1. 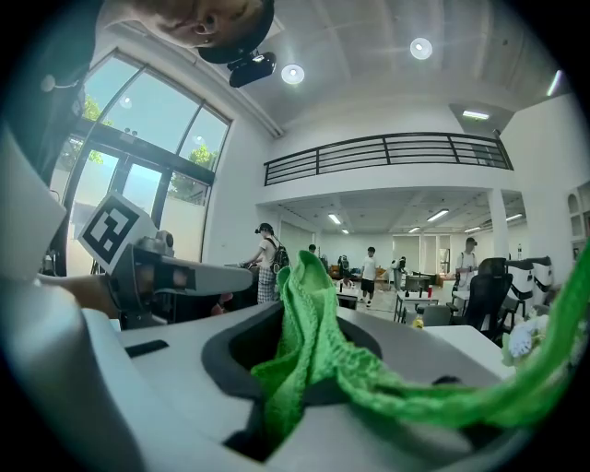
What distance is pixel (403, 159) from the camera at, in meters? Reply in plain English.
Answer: From the viewpoint of this photo, pixel (403, 159) is 2.1 meters away.
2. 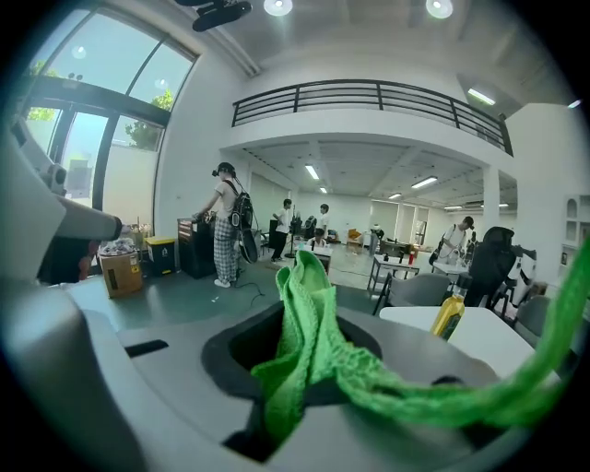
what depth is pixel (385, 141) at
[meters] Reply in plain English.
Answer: The camera sees pixel (385, 141) at a depth of 1.7 meters.
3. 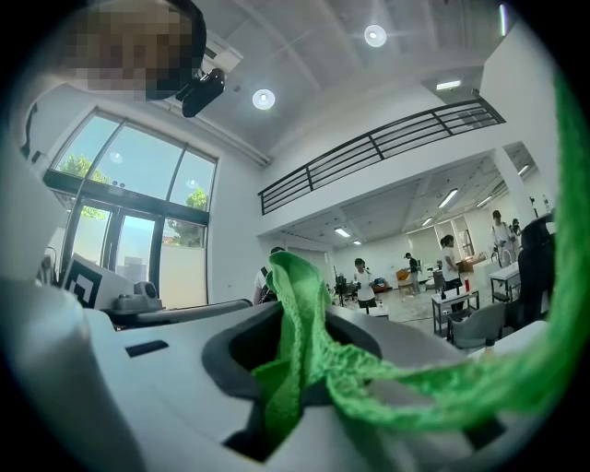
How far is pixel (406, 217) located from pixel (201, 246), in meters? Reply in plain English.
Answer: The actual distance between pixel (406, 217) and pixel (201, 246) is close to 6.0 meters.
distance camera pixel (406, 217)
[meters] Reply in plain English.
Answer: Seen from the camera, pixel (406, 217) lies at a depth of 3.9 meters.
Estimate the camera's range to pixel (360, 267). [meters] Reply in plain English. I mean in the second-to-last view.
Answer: The distance between the lens and pixel (360, 267) is 3.7 meters.
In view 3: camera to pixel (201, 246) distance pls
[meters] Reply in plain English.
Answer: The depth of pixel (201, 246) is 2.6 meters.
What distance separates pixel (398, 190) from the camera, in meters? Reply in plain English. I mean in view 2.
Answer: The camera depth at pixel (398, 190) is 4.3 meters.
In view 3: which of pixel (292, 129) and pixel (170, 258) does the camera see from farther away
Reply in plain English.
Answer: Of the pair pixel (292, 129) and pixel (170, 258), the one farther out is pixel (292, 129).
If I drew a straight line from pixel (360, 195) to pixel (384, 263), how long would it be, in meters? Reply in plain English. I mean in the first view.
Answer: Measured in 3D, the distance from pixel (360, 195) to pixel (384, 263) is 4.0 meters.
